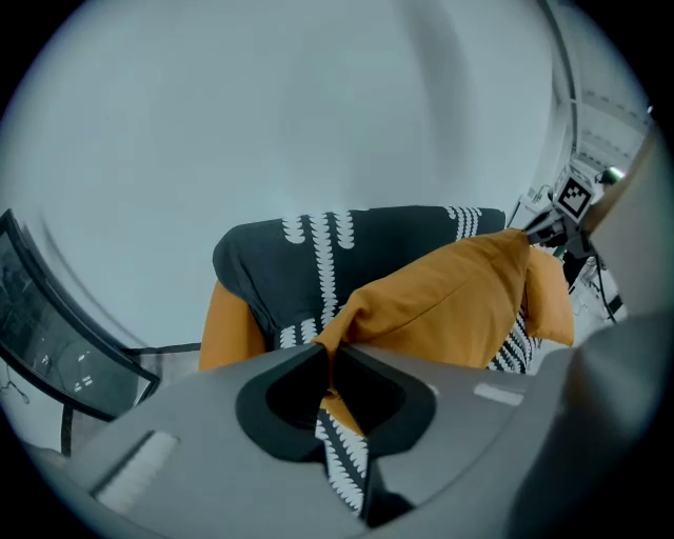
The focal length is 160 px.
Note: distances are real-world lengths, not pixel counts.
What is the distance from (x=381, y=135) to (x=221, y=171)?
0.407 meters

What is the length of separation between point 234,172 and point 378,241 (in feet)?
1.381

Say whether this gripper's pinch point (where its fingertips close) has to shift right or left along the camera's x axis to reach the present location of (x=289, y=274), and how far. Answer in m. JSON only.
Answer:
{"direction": "left", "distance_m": 0.133}

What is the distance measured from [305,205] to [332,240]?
0.117 m

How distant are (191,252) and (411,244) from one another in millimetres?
689

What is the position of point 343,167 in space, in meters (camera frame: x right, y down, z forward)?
(0.019, -0.263, 0.372)

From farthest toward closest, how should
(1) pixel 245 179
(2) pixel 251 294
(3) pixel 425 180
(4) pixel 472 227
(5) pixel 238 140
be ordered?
(4) pixel 472 227
(3) pixel 425 180
(2) pixel 251 294
(1) pixel 245 179
(5) pixel 238 140

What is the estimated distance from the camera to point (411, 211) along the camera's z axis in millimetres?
486

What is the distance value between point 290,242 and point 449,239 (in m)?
0.609

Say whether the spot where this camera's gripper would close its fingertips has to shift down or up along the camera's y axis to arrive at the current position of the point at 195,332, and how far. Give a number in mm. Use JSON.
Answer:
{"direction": "down", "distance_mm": 235}

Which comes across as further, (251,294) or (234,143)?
(251,294)

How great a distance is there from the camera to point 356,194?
0.429 meters

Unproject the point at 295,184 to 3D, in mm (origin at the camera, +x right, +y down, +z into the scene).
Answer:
(-102, -209, 362)

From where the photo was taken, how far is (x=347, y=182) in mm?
400

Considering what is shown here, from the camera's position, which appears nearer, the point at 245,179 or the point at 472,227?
the point at 245,179

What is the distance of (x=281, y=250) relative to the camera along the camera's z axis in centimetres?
38.2

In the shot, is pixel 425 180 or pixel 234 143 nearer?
pixel 234 143

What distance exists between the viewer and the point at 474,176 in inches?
20.33

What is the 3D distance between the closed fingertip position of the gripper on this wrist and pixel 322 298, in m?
0.379

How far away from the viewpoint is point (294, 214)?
40.4 cm

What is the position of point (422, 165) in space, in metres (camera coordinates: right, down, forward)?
(0.281, -0.338, 0.429)

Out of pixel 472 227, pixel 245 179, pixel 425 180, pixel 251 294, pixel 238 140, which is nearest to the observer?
pixel 238 140

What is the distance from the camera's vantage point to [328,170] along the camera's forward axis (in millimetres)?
364

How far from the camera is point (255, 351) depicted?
0.329 meters

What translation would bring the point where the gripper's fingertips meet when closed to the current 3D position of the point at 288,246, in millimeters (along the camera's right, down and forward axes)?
(-129, -108, 274)

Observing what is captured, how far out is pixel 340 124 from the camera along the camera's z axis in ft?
0.988

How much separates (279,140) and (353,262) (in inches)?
14.38
